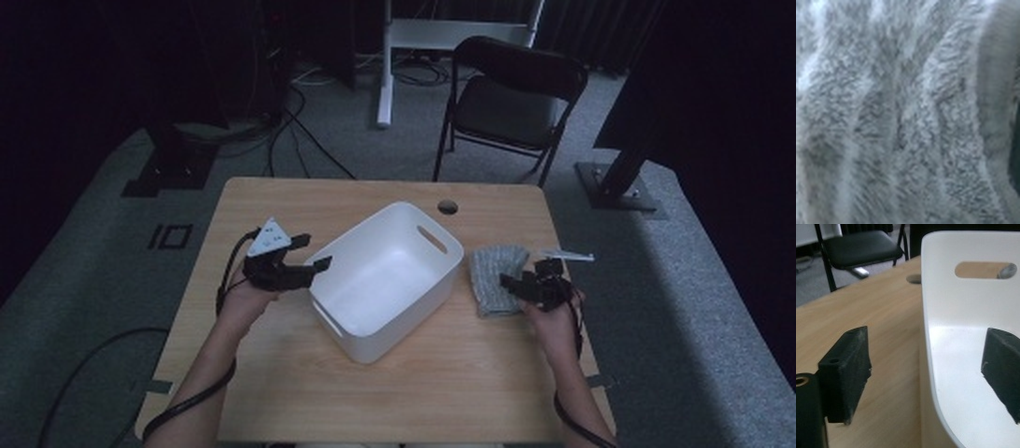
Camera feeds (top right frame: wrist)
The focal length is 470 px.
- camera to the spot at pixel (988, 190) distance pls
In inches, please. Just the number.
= 5.3
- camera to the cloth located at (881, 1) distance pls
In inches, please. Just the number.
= 6.7
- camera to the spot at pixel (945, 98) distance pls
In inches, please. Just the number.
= 5.8
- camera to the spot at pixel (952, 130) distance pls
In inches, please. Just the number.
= 5.7
